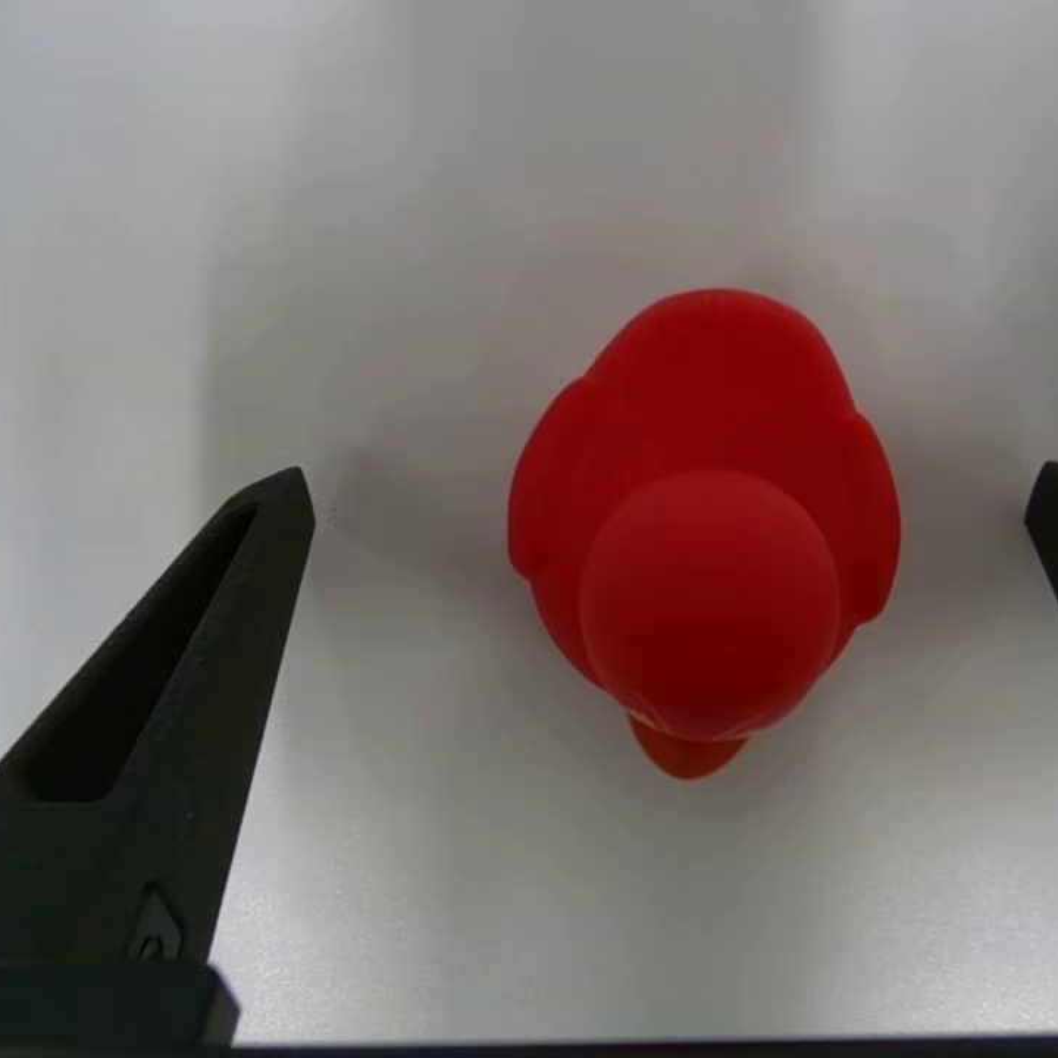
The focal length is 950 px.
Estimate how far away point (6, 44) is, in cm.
13.2
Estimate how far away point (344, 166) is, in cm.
13.2
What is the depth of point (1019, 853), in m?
0.131
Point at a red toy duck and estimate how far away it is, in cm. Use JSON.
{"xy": [703, 490], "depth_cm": 9.8}
